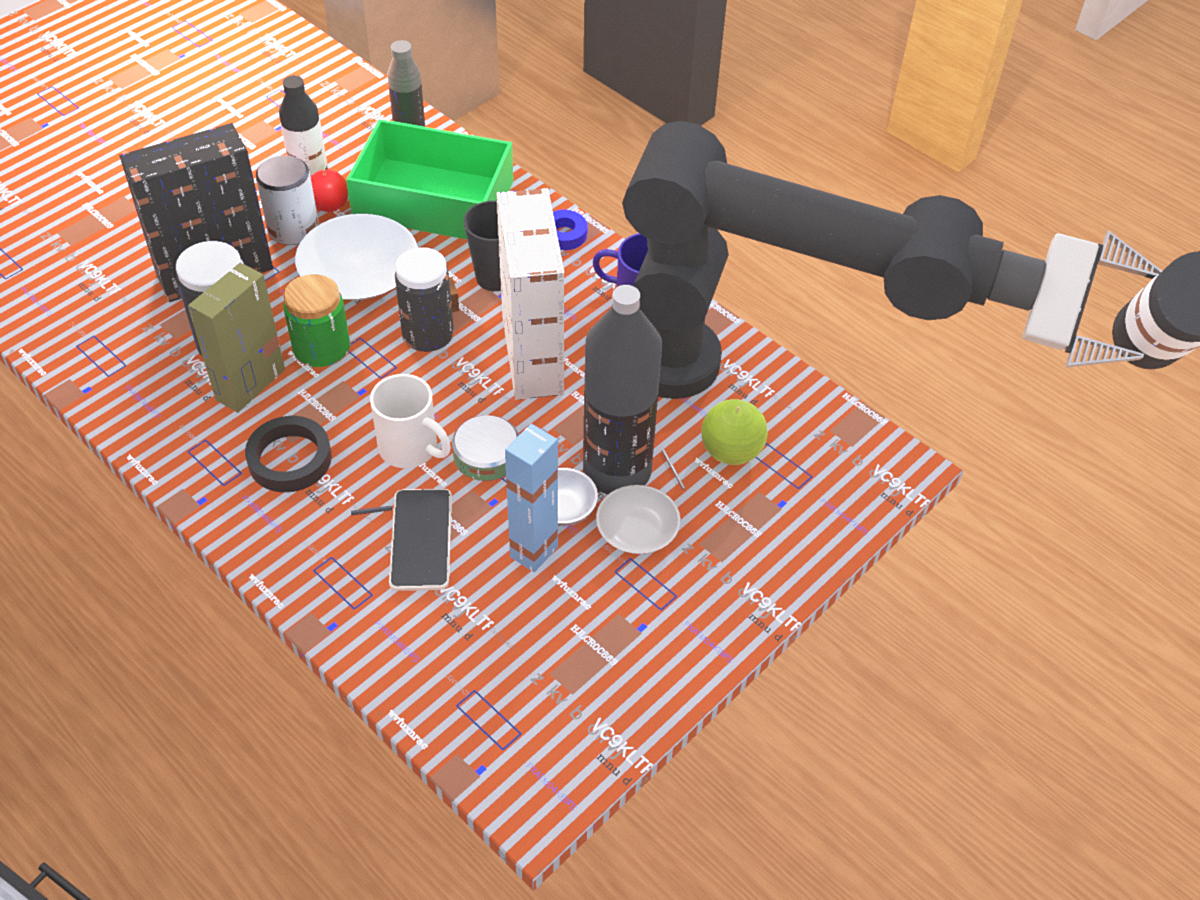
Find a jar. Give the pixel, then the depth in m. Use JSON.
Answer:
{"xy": [424, 299], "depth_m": 1.824}

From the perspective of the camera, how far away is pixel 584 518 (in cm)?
171.6

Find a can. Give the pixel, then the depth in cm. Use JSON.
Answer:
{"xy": [286, 199], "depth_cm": 196.1}

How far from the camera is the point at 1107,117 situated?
366.1 centimetres

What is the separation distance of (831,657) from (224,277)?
140.6cm

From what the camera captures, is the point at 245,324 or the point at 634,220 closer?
the point at 634,220

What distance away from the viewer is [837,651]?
264.9 centimetres

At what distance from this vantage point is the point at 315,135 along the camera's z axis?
2.06 meters

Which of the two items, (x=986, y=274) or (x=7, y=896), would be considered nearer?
(x=986, y=274)

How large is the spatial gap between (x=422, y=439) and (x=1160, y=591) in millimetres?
1672

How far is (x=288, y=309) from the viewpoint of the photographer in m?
1.82

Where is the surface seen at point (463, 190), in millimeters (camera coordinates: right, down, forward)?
(-204, -388, 2109)

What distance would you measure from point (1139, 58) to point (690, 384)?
258.2 centimetres

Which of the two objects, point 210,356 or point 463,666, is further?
point 210,356

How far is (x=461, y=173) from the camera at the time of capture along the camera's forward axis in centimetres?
213.3

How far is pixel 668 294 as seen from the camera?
172.9 cm

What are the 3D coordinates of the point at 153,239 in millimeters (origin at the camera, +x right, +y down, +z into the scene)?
(-590, -278, 1865)

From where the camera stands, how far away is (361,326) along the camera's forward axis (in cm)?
193.6

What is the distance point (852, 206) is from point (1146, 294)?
335 millimetres
